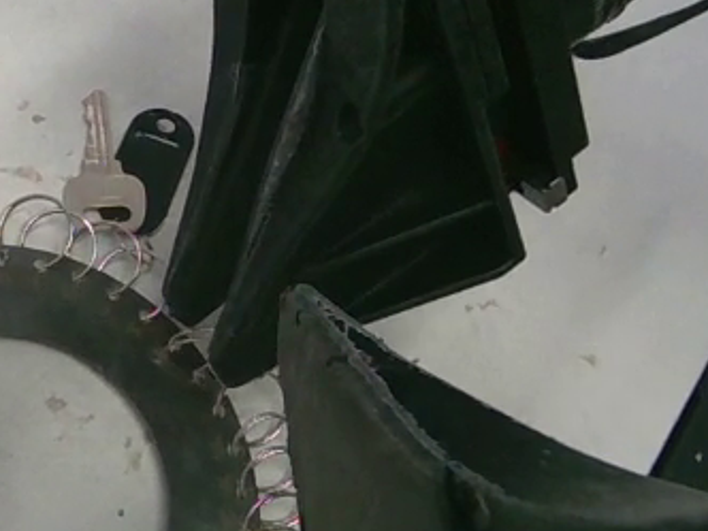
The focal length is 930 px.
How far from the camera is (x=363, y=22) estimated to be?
183 mm

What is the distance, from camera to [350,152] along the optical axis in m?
0.201

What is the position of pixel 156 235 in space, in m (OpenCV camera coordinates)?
(-0.061, -0.009, 0.282)

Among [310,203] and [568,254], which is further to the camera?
[568,254]

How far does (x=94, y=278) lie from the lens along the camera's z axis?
0.845 feet

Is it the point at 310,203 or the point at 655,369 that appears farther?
the point at 655,369

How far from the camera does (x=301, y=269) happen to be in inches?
8.75

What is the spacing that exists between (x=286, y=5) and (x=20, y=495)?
0.141 metres

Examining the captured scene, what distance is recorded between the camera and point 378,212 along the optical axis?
0.728 ft

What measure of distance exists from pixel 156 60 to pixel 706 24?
0.312m

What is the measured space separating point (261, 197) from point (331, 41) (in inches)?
2.09

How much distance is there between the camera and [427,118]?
0.209m

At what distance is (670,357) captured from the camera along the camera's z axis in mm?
384

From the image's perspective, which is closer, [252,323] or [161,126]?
[252,323]

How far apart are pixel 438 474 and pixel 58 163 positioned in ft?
0.731

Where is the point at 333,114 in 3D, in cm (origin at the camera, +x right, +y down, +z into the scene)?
(-0.5, -3.2, 20.1)

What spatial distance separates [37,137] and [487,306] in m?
0.168

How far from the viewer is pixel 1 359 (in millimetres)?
240

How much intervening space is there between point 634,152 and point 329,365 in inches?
13.50

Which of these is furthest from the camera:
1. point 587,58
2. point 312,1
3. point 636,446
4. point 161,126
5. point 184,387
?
point 587,58

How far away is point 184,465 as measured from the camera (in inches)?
10.07

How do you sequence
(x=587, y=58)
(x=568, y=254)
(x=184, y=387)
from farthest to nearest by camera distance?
(x=587, y=58)
(x=568, y=254)
(x=184, y=387)

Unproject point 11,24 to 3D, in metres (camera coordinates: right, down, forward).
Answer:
(-0.111, -0.079, 0.283)
